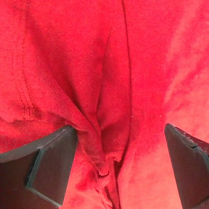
| gripper advance needed to reach the red cloth at (158, 65) (cm) | 4.0 |
| lateral move to align with the red cloth at (158, 65) (cm) | 3.1 to the right |
